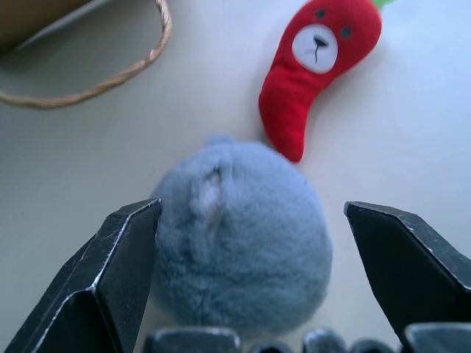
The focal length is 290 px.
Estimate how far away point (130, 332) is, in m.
0.068
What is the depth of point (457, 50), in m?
0.178
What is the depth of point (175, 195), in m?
0.095
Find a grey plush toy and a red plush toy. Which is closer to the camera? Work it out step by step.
Grey plush toy: pixel (244, 244), depth ≈ 9.3 cm
Red plush toy: pixel (331, 34), depth ≈ 17.3 cm
Compare the depths: 9.3 < 17.3
Answer: grey plush toy
